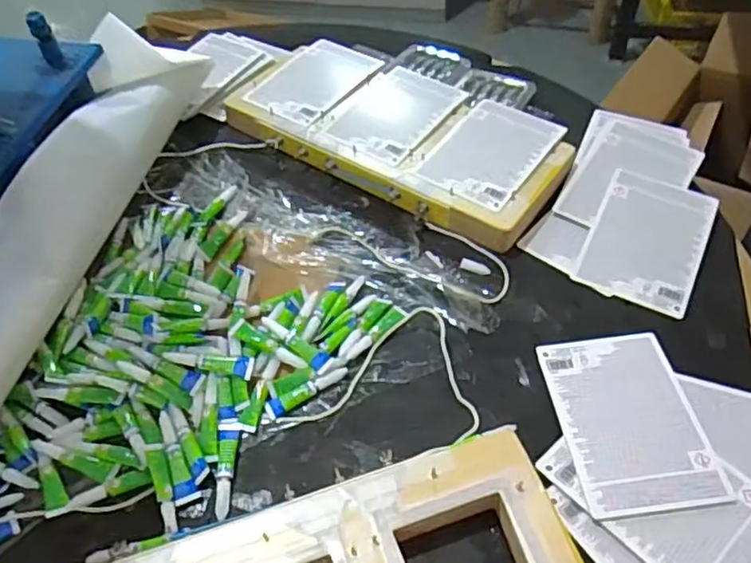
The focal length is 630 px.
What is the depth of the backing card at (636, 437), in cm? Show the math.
Opposite edges: (605, 337), (664, 511)
True size ≈ 16.2 cm
Size in the image = sqrt((664 - 605)^2 + (511 - 337)^2) = 184 px
Distance from the camera = focal length * true size / size in the image = 630 * 16.2 / 184 = 55.5 cm
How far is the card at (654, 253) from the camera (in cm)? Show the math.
Opposite edges: (667, 183), (628, 301)
True size ≈ 13.5 cm
Size in the image = sqrt((667 - 628)^2 + (301 - 183)^2) = 124 px
Distance from the camera = focal length * true size / size in the image = 630 * 13.5 / 124 = 68.6 cm
